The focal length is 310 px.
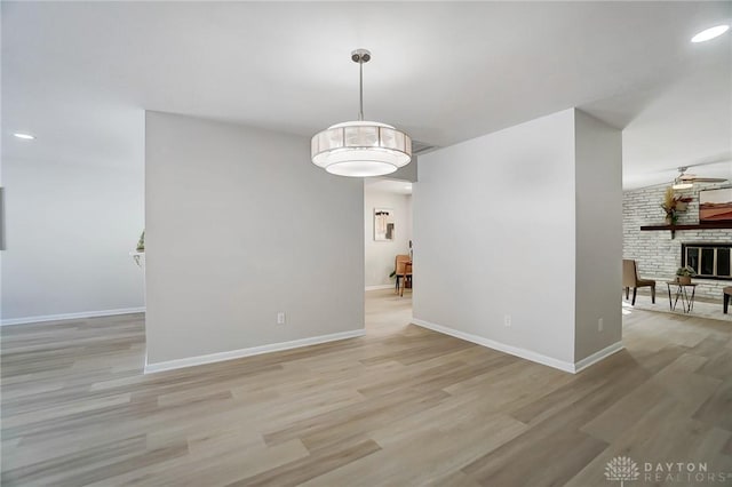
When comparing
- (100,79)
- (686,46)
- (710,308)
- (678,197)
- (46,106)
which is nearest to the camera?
(686,46)

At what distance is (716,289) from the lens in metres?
6.70

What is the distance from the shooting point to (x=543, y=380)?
9.61 ft

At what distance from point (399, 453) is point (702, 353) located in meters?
4.01

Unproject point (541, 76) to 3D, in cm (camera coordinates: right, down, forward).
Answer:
(141, -134, 247)

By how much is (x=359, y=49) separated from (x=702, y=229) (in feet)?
29.1

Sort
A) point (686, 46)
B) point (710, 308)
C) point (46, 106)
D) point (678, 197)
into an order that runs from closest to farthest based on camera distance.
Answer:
1. point (686, 46)
2. point (46, 106)
3. point (710, 308)
4. point (678, 197)

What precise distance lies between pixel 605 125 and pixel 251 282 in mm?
4458

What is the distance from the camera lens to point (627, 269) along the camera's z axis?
599 cm

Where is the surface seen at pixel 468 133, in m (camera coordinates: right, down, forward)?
(1.28, -1.38, 3.85)

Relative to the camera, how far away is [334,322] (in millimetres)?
4172

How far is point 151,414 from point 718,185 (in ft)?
35.2

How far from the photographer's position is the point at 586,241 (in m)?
3.22

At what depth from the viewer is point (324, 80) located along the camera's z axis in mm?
2520

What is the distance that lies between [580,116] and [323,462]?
12.5ft

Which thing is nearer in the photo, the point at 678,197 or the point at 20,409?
the point at 20,409

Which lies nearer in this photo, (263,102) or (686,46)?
(686,46)

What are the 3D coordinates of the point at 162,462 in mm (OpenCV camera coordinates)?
(-1220, 1316, 1853)

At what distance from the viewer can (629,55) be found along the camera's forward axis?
2.19 m

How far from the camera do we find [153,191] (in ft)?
10.3

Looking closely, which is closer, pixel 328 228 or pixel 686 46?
pixel 686 46

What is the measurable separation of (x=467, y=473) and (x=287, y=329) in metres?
2.62

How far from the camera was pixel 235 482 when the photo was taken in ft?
5.54
